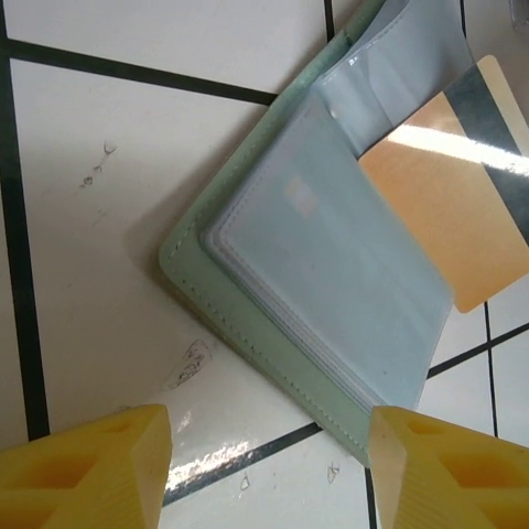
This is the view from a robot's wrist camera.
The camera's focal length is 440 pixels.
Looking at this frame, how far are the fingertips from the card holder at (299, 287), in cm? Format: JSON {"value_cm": 3.8}
